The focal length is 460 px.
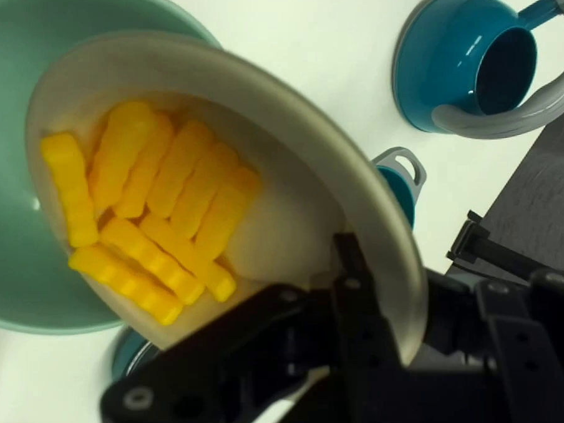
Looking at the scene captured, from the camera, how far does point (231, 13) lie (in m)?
0.309

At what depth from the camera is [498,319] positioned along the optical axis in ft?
0.323

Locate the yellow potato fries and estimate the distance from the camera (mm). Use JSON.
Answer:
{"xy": [161, 200], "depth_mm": 182}

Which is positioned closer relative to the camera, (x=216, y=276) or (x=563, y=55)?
(x=216, y=276)

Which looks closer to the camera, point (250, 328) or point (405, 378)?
point (405, 378)

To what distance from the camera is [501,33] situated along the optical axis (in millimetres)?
361

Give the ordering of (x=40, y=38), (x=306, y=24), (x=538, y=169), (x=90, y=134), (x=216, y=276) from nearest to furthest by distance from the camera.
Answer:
(x=90, y=134) → (x=216, y=276) → (x=40, y=38) → (x=306, y=24) → (x=538, y=169)

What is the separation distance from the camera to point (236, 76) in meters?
0.119

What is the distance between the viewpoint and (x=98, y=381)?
13.92 inches

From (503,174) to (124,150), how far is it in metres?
0.538

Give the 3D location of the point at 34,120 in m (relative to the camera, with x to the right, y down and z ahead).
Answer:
(-0.088, -0.032, 0.160)

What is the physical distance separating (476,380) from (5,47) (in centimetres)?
23.6

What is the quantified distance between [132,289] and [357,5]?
0.951 feet

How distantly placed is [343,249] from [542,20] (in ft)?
1.190

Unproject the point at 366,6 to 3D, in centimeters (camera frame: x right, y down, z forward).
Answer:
(6.8, -16.5, 36.9)

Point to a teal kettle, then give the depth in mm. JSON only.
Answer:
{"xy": [448, 56], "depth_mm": 375}

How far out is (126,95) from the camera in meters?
0.151

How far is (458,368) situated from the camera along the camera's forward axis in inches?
3.64

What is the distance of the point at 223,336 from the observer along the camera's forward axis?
0.339 feet
